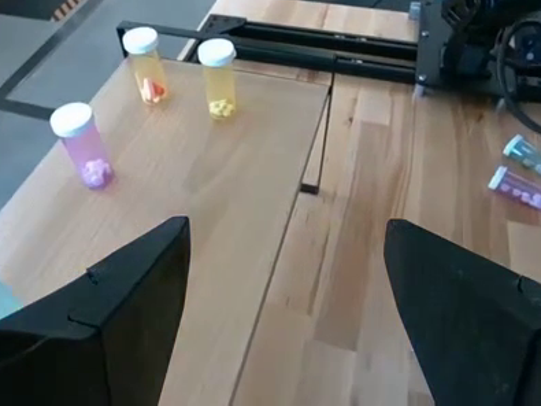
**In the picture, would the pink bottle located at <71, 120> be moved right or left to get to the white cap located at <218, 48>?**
right

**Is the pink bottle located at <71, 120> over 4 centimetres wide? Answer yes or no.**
no

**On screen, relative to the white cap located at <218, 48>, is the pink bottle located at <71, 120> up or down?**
down

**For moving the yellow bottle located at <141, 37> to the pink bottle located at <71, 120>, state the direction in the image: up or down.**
down

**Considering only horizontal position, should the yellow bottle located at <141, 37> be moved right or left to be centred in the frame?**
right

